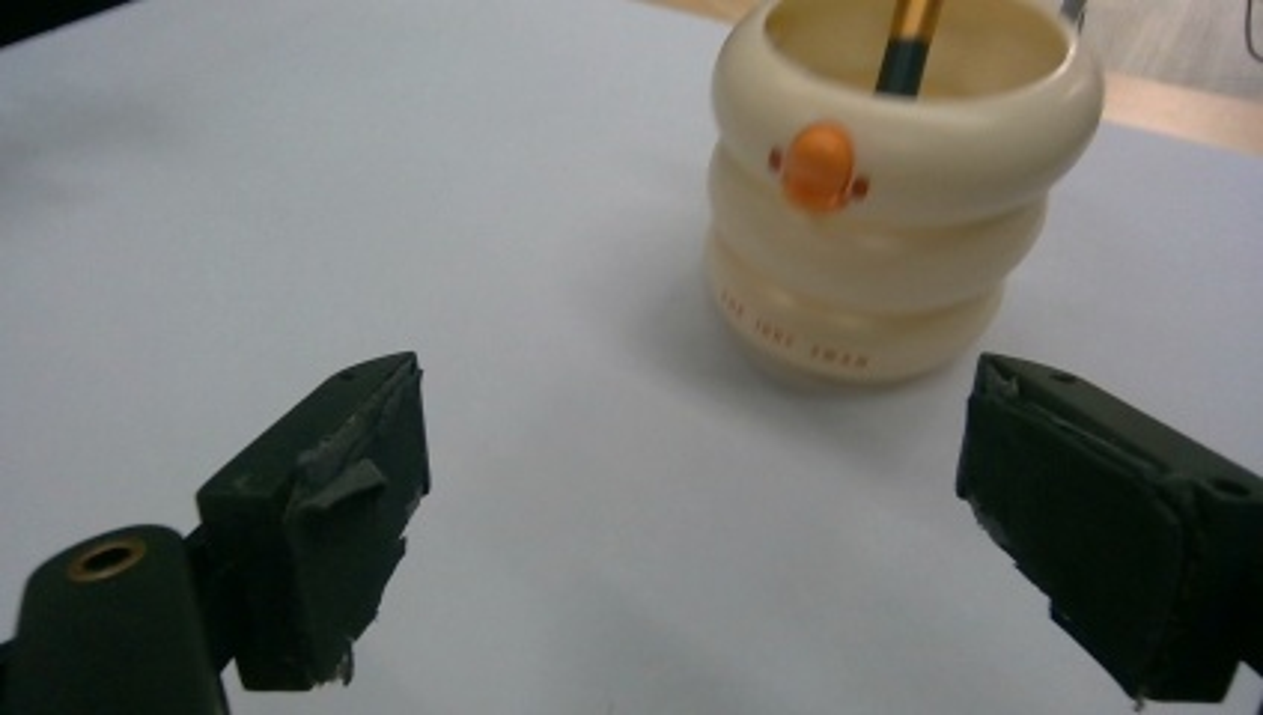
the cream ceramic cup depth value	17.7 cm
